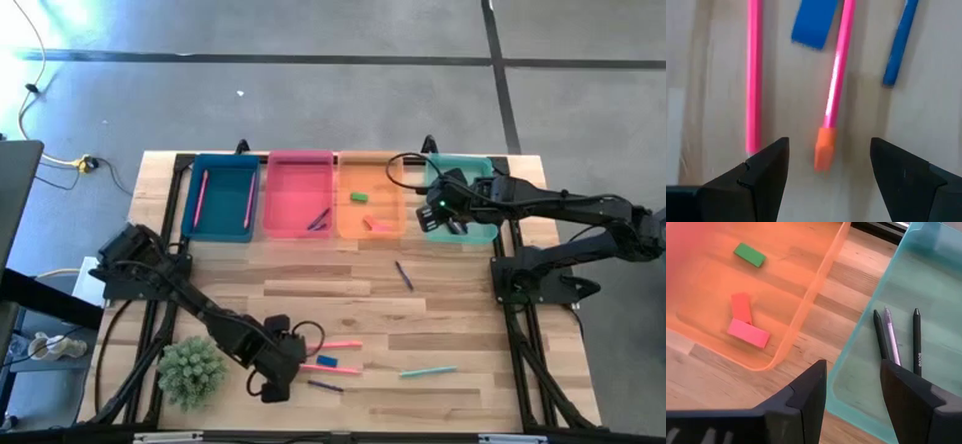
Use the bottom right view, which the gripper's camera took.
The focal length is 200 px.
<question>which one is more distant the green eraser near <750, 254> or the spot at <953, 343></question>
<answer>The green eraser near <750, 254></answer>
<question>Give me the depth of the spot at <799, 390>. Round it.</question>
<answer>7cm</answer>
<question>How far is the spot at <721, 232> beyond the spot at <892, 372> as seen from the camera? Round it.</question>
<answer>24cm</answer>
